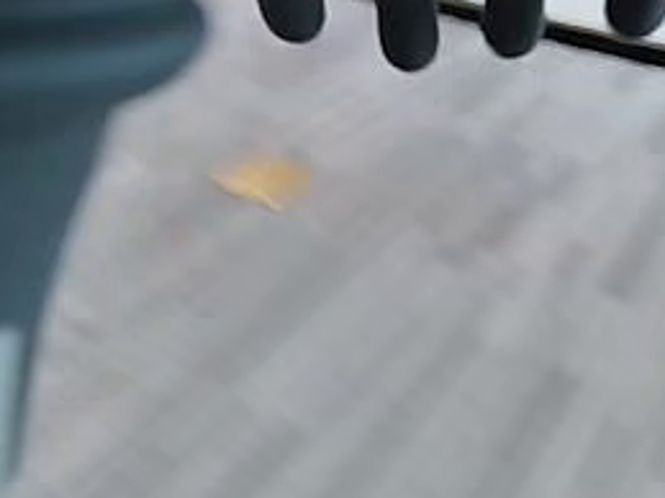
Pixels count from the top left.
Input: What's the distance to the spot at pixel (x=358, y=232) from the camera position (mm)? Answer in a sentence.
Output: Along the camera's viewing axis, the spot at pixel (x=358, y=232) is 1057 millimetres out.
Input: which is nearer, the spot at pixel (x=73, y=455) or the spot at pixel (x=519, y=314)
Answer in a sentence.
Output: Looking at the spot at pixel (x=73, y=455) and the spot at pixel (x=519, y=314), what sits nearer the lens is the spot at pixel (x=73, y=455).
Input: Of the two, the spot at pixel (x=342, y=281) and the spot at pixel (x=73, y=496), which one is farther back? Answer in a sentence.
Output: Seen from the camera, of the spot at pixel (x=342, y=281) and the spot at pixel (x=73, y=496) the further one is the spot at pixel (x=342, y=281).
